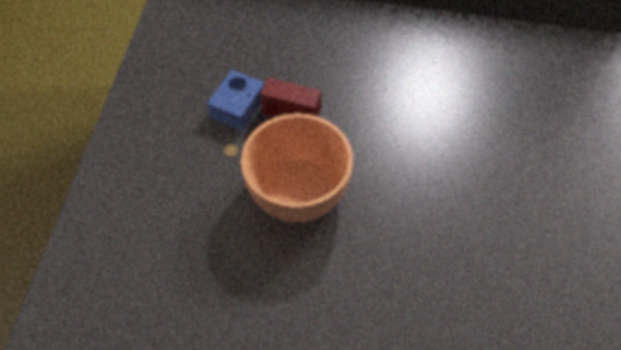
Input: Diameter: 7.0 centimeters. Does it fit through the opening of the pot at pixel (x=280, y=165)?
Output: yes
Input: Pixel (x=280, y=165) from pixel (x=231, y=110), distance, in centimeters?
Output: 10.9
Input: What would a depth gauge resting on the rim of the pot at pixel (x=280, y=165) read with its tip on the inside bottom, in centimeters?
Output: 7.7
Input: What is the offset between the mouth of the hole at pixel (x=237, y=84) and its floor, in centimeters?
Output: 1.5
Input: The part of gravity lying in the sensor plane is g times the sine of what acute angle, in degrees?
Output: 33
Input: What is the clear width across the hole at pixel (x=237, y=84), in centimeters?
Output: 2.8
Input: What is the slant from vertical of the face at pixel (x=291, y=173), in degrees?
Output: 90
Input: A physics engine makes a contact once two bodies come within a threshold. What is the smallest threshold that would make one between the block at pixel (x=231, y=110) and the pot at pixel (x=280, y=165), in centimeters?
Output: 6.3
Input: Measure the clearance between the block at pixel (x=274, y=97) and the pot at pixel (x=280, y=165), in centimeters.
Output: 3.8
